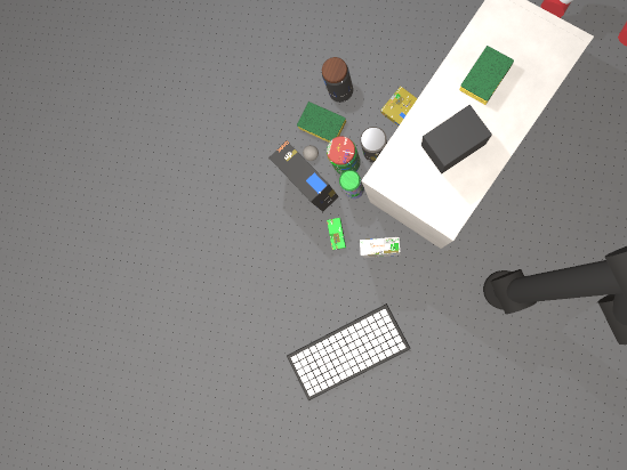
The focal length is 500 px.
Q1. depth from camera for the jar at column 337, row 79
I need it in m.
A1. Approx. 1.22 m.

Q2. I need to know: is the spot at pixel column 339, row 132 over 0.86 m from the camera? Answer yes or no.
A2. Yes.

Q3. how far is the jar at column 337, row 79 from the sponge at column 485, row 74 in real life
I need it in m.
A3. Approx. 0.38 m.

